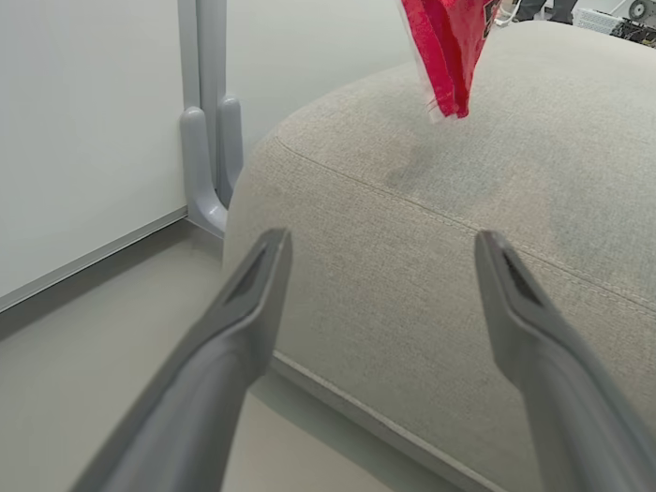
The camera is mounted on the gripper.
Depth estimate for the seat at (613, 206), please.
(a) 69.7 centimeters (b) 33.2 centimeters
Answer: b
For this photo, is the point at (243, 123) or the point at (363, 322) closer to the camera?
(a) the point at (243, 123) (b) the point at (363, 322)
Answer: b
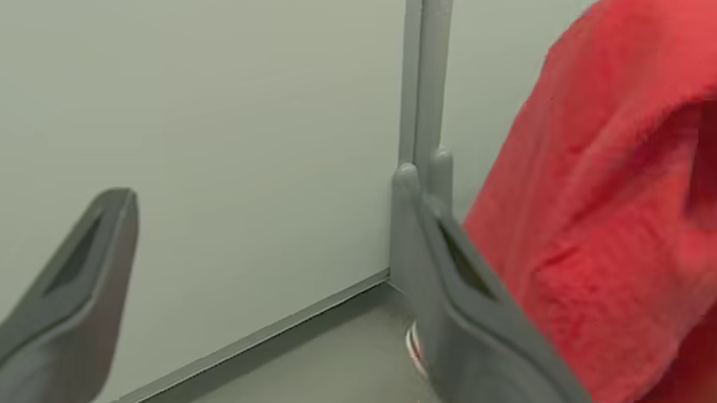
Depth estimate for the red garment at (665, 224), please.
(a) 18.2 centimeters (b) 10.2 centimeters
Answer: a
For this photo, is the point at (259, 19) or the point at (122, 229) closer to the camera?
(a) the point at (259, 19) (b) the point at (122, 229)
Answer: b
